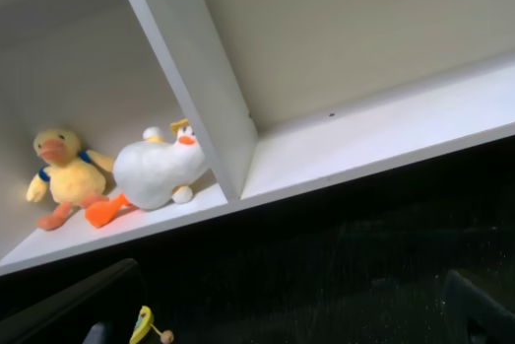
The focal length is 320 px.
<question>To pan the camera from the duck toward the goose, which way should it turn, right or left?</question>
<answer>right</answer>
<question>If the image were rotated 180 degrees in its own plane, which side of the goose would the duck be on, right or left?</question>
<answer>right</answer>
